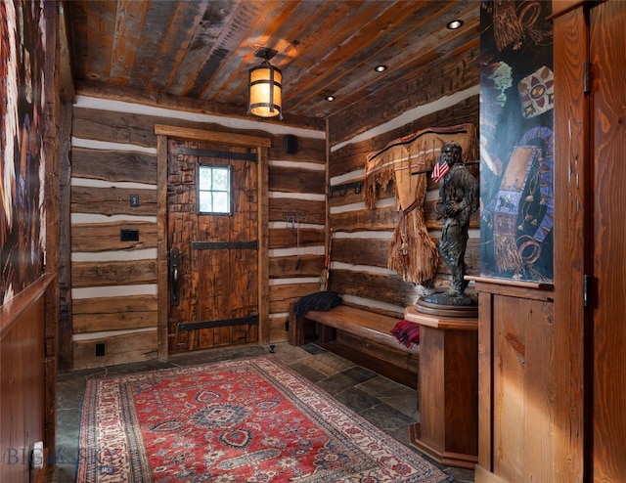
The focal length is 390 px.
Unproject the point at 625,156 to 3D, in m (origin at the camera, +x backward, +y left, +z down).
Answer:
(-1.36, -1.08, -0.29)

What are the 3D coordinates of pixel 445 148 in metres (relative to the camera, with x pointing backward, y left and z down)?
(-2.39, -0.81, -0.57)

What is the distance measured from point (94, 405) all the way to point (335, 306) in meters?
2.50

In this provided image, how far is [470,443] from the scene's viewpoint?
2.19 meters

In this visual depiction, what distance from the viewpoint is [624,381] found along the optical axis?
1.36 m

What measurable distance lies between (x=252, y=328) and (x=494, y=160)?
3.45m

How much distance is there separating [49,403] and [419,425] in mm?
2166

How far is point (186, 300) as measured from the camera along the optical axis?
425 cm

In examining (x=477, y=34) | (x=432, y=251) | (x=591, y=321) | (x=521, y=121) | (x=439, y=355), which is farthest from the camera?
(x=432, y=251)

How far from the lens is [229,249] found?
4473mm

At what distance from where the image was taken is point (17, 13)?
3.72 ft

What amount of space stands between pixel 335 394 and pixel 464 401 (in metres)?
1.21

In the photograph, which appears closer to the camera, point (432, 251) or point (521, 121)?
point (521, 121)

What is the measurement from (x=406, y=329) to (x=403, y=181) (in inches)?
52.9

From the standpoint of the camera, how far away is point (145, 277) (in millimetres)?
4055

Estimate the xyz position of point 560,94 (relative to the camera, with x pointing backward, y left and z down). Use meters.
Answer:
(-1.53, -0.97, -0.57)

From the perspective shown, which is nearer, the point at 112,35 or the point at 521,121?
the point at 521,121

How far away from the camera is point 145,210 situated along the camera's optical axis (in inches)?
159

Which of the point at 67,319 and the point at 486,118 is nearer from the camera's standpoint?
the point at 486,118

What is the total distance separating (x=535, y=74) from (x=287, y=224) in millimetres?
3442

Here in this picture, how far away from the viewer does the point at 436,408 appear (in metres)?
2.25

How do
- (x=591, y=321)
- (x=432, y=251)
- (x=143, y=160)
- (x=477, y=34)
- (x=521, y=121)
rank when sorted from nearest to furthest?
(x=591, y=321) < (x=521, y=121) < (x=477, y=34) < (x=432, y=251) < (x=143, y=160)

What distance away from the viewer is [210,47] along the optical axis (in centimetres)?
311
